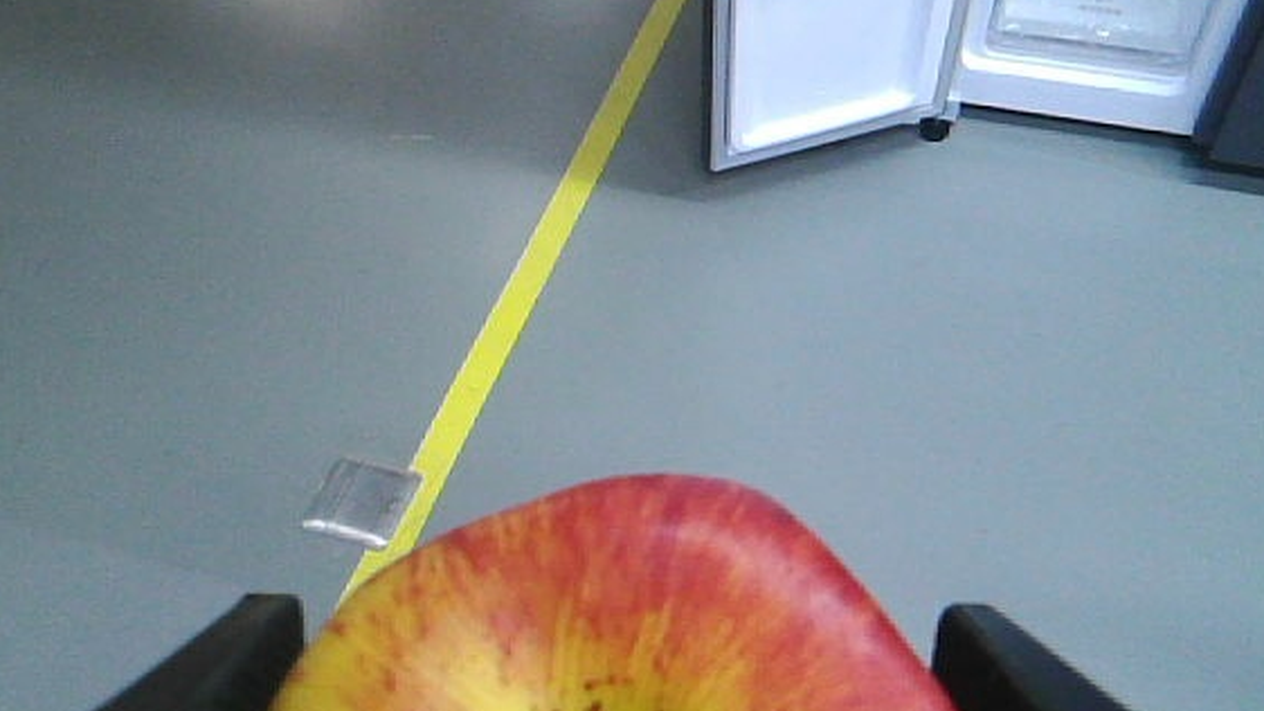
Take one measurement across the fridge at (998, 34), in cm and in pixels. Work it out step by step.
True size ≈ 75.0 cm
Edges: (707, 34), (1231, 34)
Size in the image = 1231 - 707 = 524 px
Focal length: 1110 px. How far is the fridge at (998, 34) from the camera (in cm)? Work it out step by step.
Depth = focal length · true size / size in the image = 1110 · 75.0 / 524 = 158.9 cm
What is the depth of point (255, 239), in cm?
172.4
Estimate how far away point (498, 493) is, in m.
1.402
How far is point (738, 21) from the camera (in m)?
1.469
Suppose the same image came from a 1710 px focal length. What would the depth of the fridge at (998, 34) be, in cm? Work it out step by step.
Depth = focal length · true size / size in the image = 1710 · 75.0 / 524 = 244.8 cm
